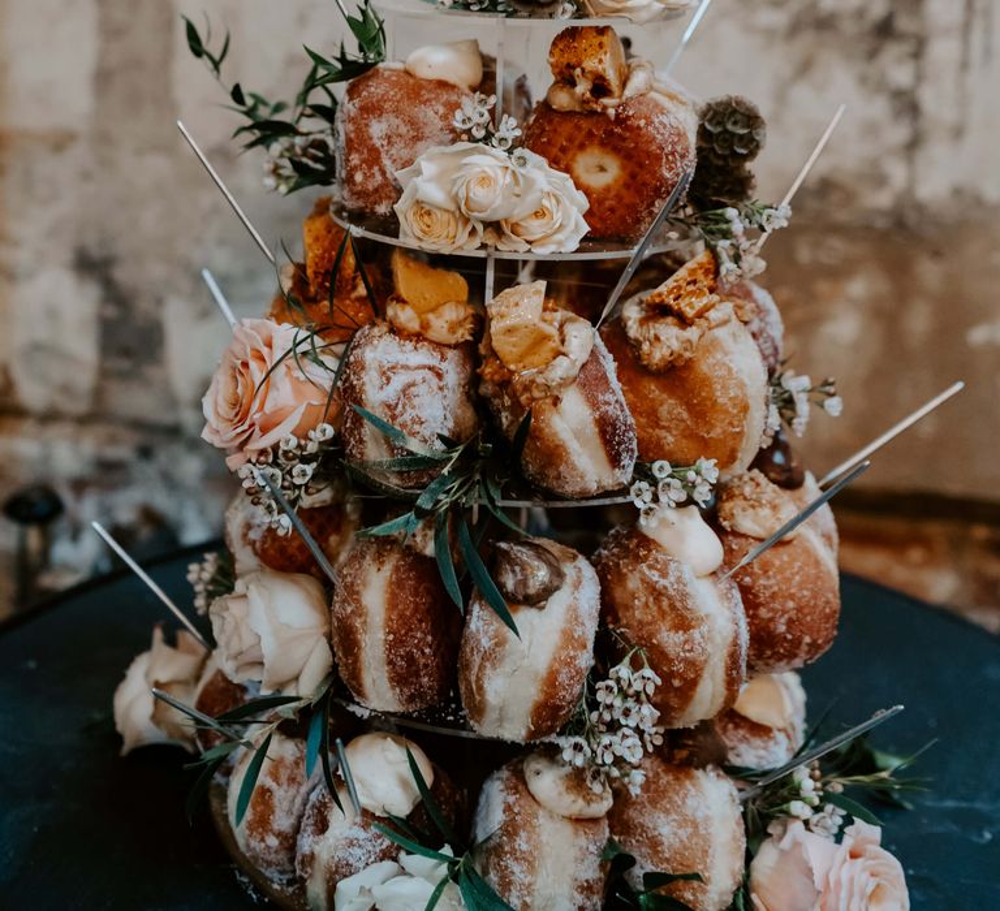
Tell me the distance from the viewpoint to the peach rose at (264, 391). Use a full sentence. From the viewpoint of this photo, the peach rose at (264, 391) is 0.744 m away.
What's the camera's distance to the cream-filled doughnut at (690, 372)? Use a full sentence. The z-distance from the camera to the cream-filled doughnut at (690, 372) is 0.747 m.
Along the viewing direction, how far away is the white rose at (274, 631)? Use a full sentence. The picture puts the white rose at (274, 631) at a depth of 0.772 m.
how far is it the point at (656, 512) to the cream-filled doughnut at (690, 372)
Use a full sentence. Between the point at (656, 512) and the cream-filled doughnut at (690, 372), the distance is 0.065 m.
Please report the distance between the lens and the point at (656, 512). Use a full sentence. The depth at the point at (656, 512) is 0.744 m.
